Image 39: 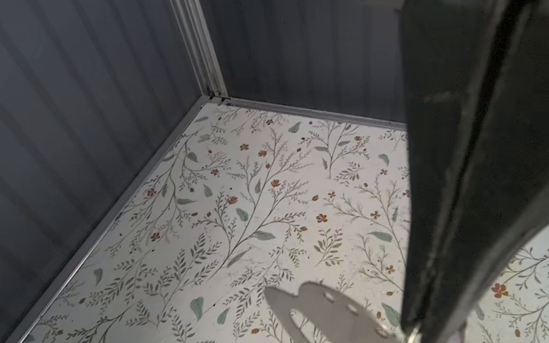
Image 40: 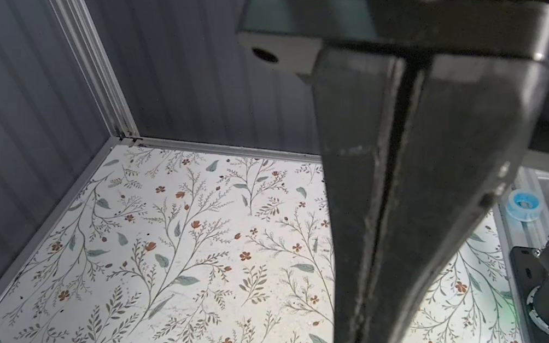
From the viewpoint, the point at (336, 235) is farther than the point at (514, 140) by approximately 2.3 cm.
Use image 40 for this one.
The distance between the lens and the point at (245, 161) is 70.4 cm.
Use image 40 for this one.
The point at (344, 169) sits 8.2 cm from the camera.
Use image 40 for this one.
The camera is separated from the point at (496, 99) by 6.3 cm.
